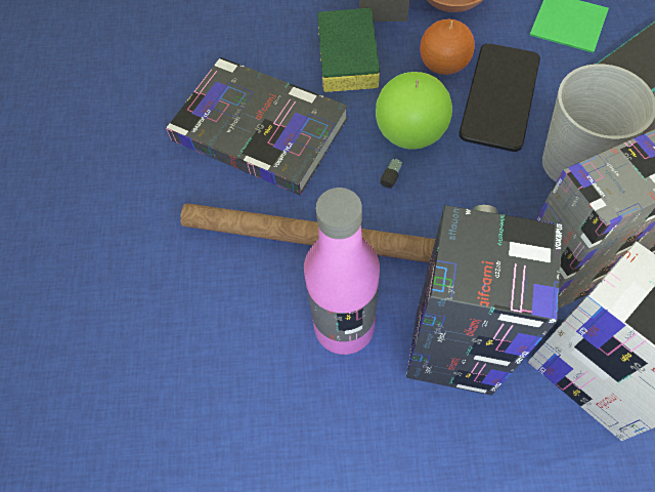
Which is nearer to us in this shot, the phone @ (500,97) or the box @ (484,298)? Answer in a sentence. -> Pretty sure it's the box.
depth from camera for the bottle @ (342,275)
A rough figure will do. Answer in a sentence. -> The depth is 0.44 m.
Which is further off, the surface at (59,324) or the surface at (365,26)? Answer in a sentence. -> The surface at (365,26) is the farther one.
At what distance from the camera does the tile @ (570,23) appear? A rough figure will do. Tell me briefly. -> 0.77 m or so.
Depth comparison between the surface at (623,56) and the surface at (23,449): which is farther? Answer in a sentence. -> The surface at (623,56) is the farther one.
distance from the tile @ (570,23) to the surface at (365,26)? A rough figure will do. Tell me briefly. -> 0.26 m
